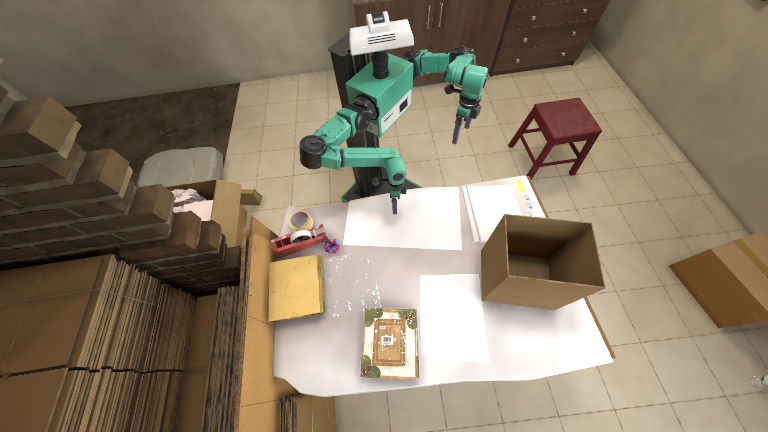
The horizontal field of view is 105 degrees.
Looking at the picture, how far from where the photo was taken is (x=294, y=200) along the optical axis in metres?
2.301

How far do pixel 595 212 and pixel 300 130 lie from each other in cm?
244.8

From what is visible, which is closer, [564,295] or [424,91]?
[564,295]

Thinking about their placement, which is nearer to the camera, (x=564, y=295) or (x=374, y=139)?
(x=564, y=295)

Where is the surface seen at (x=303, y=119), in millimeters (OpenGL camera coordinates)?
(-741, 888, -2721)

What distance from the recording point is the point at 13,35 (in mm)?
2385

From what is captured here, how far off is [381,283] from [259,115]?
2.306 m

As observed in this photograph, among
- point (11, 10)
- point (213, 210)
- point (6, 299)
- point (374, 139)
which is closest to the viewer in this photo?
point (6, 299)

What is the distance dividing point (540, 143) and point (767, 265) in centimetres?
144.3

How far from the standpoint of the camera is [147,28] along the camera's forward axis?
2481 mm

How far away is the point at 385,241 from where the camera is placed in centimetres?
128.2

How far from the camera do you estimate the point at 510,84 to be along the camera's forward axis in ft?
9.215

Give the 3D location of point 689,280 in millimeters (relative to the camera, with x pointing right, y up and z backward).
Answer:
(1874, -396, -1813)

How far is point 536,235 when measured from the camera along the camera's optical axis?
1.048 meters

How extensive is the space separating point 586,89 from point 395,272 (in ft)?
9.026

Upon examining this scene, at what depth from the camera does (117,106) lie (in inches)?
115.62

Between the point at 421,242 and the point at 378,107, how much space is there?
1.900ft

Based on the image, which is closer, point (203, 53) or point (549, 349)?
point (549, 349)

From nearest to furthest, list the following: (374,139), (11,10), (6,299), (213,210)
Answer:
(6,299) → (374,139) → (213,210) → (11,10)

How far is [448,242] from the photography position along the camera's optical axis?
1.265 meters

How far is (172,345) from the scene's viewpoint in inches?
45.45

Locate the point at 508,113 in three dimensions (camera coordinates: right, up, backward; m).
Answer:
(1.108, 0.912, -2.631)

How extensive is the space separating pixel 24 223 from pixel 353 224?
97.2 centimetres
